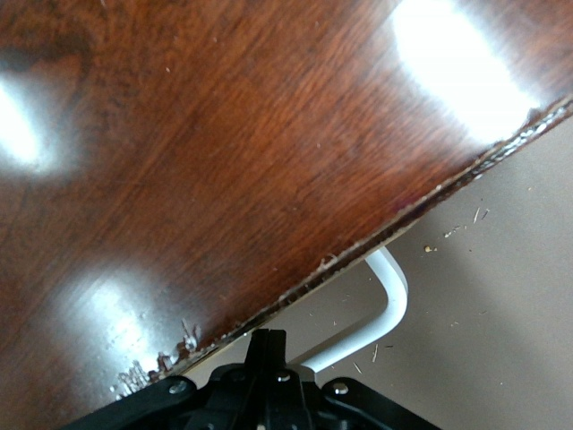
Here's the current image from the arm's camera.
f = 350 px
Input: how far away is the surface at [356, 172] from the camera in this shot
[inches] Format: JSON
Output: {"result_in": 3.2}
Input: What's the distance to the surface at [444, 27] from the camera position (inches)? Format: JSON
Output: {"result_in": 2.8}
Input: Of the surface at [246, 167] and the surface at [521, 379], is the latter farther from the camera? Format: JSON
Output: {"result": true}
